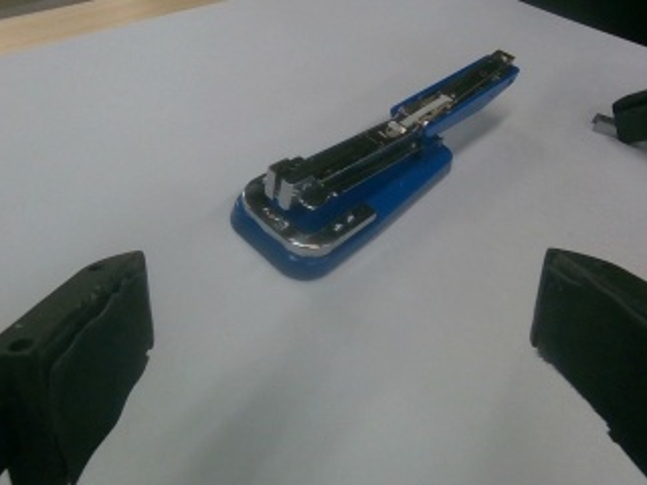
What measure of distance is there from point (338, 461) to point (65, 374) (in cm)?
11.1

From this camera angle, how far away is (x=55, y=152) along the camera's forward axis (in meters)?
0.224

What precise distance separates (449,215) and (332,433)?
0.450ft

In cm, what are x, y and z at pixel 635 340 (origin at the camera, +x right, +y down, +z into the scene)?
(4.4, 1.4, 6.5)

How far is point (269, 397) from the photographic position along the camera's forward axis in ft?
0.523

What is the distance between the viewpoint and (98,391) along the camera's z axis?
72mm

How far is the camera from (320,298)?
19.2 cm

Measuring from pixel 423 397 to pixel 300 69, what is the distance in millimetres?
246

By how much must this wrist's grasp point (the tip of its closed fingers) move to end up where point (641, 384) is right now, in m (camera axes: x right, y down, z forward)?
(0.042, 0.013, -0.050)

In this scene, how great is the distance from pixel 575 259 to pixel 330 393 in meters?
0.110

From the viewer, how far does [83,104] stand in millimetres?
254

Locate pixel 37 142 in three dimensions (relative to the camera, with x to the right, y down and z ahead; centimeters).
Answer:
(-15.4, -5.4, 22.6)

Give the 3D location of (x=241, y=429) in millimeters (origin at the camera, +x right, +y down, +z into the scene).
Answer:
(-28, 65, 150)

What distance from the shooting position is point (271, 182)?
18.4cm

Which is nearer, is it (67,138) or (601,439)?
(601,439)

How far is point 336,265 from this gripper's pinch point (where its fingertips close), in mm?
90

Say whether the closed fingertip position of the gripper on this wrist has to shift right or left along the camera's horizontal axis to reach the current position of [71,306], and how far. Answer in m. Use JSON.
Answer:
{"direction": "left", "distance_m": 0.044}

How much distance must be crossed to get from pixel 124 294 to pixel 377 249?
0.496ft

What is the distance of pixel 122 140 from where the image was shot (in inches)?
9.37

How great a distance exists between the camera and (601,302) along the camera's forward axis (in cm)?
6.9

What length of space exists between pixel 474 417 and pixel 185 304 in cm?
12.1

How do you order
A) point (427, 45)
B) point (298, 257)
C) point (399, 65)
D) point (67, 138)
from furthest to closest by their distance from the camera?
point (427, 45) > point (399, 65) > point (67, 138) > point (298, 257)

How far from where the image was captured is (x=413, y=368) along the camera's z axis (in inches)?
6.99

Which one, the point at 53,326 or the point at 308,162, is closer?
the point at 53,326

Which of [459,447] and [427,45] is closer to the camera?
[459,447]

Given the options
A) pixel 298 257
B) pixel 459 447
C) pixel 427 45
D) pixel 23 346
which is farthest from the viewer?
pixel 427 45

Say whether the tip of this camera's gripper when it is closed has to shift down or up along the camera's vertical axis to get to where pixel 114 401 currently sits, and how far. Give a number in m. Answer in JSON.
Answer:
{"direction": "down", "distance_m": 0.021}
